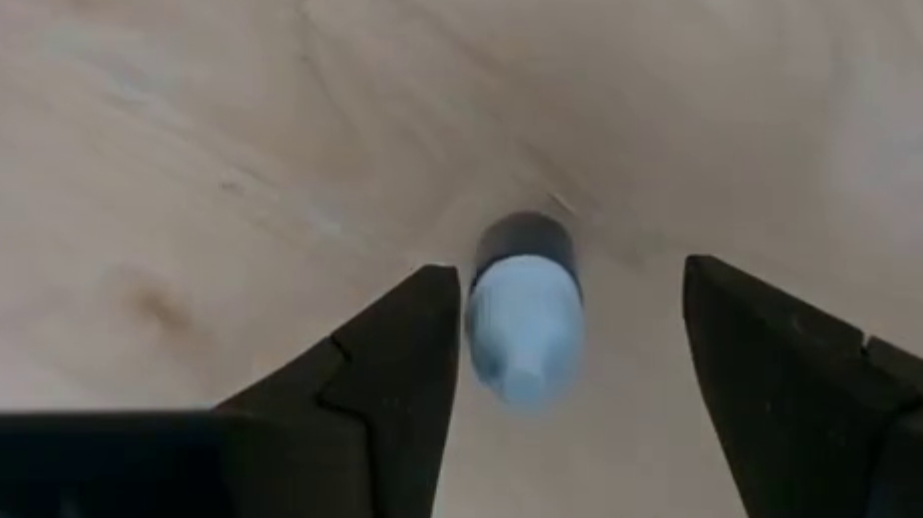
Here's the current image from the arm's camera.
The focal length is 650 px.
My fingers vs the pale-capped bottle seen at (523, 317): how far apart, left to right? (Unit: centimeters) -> About 0.9 cm to the left.
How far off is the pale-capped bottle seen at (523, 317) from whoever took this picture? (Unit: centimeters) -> Approximately 9.1 cm.
